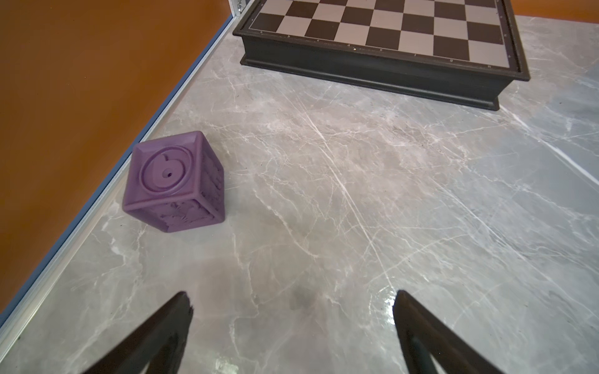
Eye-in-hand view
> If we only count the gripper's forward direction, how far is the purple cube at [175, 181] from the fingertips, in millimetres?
74 millimetres
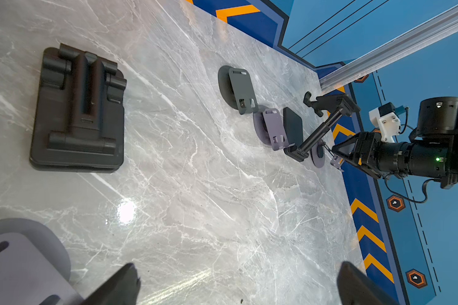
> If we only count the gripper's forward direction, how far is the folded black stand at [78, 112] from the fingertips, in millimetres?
118 millimetres
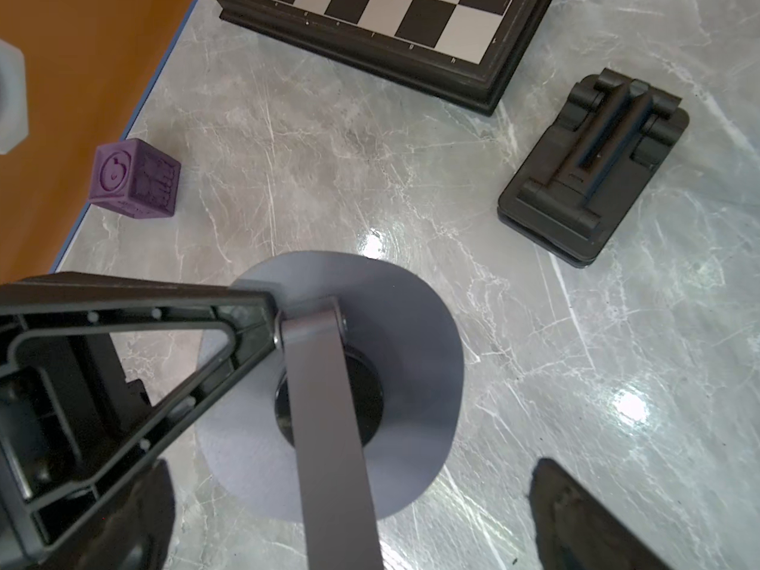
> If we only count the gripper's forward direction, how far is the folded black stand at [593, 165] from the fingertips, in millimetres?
183 millimetres
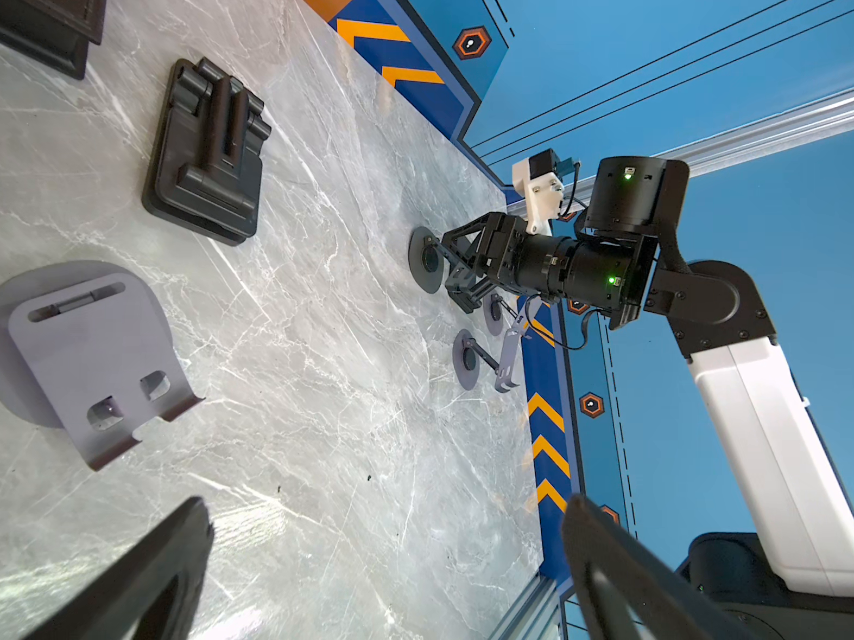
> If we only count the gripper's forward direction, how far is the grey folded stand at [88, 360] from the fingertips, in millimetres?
94 millimetres
